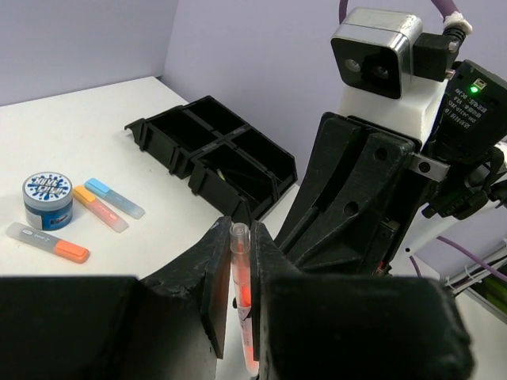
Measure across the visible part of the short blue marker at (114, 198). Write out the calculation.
Physical span ~ 11.5 cm
Edge pixels: (87, 181), (141, 215)
Span in pixels = sqrt((141 - 87)**2 + (215 - 181)**2) = 64 px
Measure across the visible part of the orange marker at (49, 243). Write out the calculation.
Physical span ~ 12.5 cm
Edge pixels: (8, 227), (87, 258)
Span in pixels = sqrt((87 - 8)**2 + (258 - 227)**2) = 85 px
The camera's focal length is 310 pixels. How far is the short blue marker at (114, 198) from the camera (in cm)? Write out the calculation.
Depth = focal length * physical span / span in pixels = 310 * 11.5 / 64 = 55.7 cm
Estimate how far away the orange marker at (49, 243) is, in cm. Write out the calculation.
Depth = focal length * physical span / span in pixels = 310 * 12.5 / 85 = 45.6 cm
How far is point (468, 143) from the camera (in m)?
0.213
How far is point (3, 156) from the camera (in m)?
0.545
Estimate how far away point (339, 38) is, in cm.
16.6
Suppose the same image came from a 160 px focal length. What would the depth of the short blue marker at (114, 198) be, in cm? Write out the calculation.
Depth = focal length * physical span / span in pixels = 160 * 11.5 / 64 = 28.8 cm
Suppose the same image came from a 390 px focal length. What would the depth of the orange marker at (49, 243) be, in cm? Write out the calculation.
Depth = focal length * physical span / span in pixels = 390 * 12.5 / 85 = 57.4 cm
